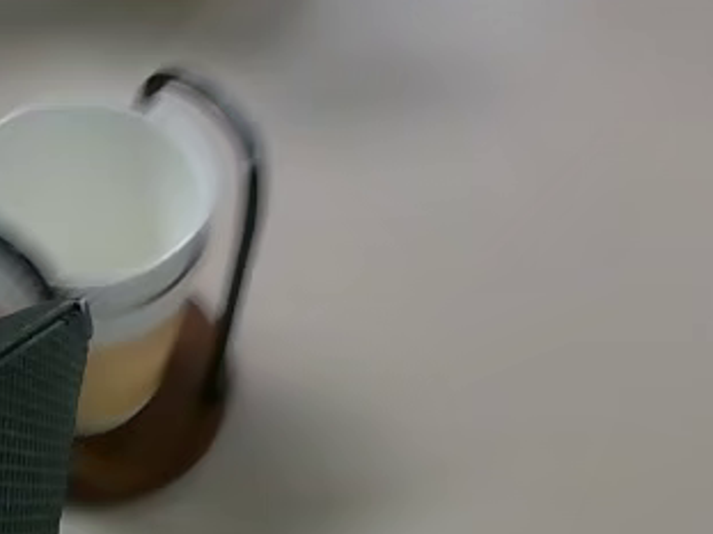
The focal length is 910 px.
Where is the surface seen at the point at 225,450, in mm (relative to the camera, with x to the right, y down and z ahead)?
(-47, 66, 327)

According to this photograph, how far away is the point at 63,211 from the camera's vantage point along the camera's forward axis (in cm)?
27.2

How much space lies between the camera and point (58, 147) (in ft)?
0.88

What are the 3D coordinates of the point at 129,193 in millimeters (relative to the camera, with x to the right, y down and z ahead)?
(-69, -23, 273)

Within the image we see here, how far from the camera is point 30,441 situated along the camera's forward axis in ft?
0.27

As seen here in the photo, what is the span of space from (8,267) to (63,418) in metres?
0.15

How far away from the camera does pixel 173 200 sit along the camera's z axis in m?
0.27

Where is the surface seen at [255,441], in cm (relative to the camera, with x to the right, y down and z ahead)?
(-3.7, 6.3, 33.1)

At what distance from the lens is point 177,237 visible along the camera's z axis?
26.5 cm

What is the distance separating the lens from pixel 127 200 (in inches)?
10.77

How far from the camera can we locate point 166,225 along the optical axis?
0.27 m

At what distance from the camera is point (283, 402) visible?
0.34 metres

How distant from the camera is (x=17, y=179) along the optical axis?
0.860 feet
